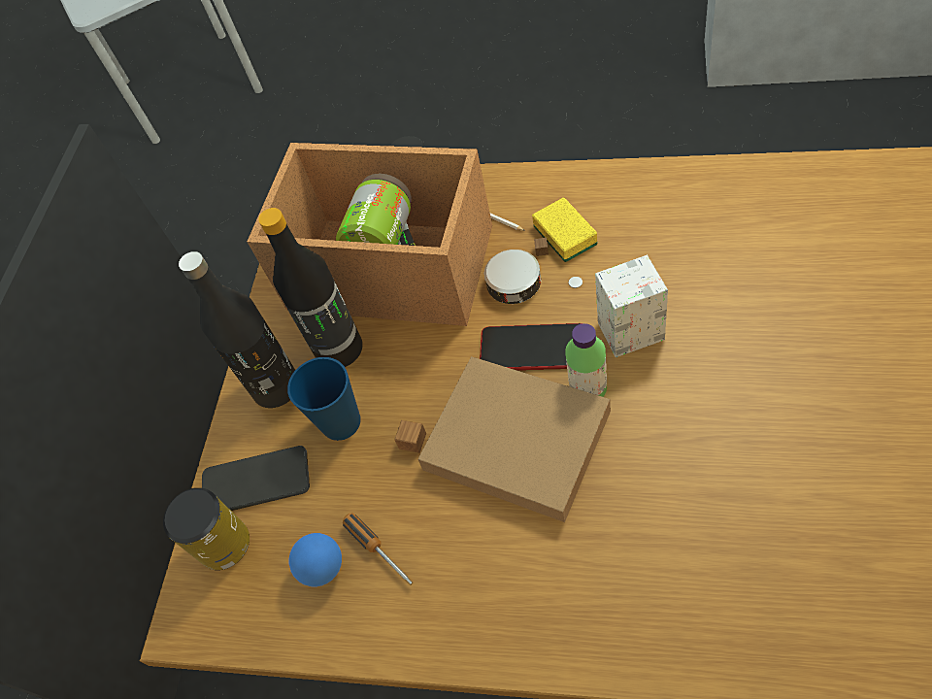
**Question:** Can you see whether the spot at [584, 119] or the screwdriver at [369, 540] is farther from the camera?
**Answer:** My answer is the spot at [584, 119].

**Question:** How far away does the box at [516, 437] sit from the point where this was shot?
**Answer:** The depth is 44 inches.

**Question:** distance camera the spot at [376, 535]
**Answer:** Estimated at 44 inches.

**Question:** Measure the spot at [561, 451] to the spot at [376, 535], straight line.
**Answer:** Best guess: 10 inches.

